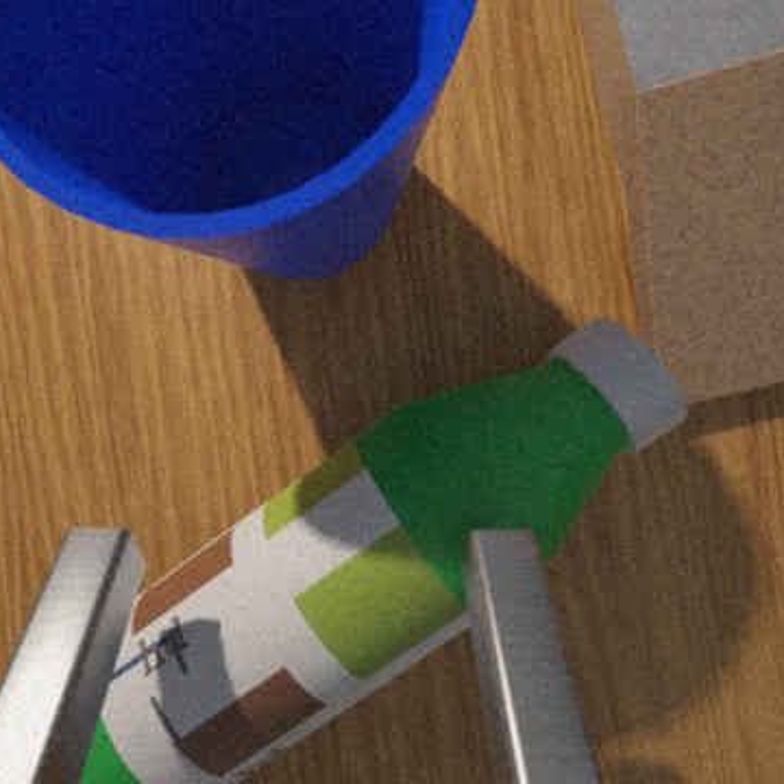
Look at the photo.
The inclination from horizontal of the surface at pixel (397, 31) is 83 degrees.
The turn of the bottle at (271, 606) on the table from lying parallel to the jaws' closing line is 36 degrees.
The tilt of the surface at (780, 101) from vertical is 69 degrees.
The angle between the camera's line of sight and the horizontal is 89 degrees.
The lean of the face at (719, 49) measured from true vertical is 90 degrees.
